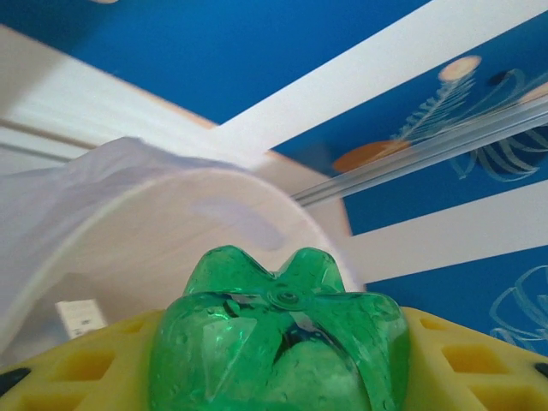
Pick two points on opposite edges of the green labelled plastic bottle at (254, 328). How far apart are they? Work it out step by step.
Physical size ≈ 5.5 cm
Opposite edges: (158, 328), (407, 328)
Size in the image = 407 − 158 = 249 px
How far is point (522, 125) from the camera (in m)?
0.617
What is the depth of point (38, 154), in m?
0.423
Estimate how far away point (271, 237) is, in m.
0.277
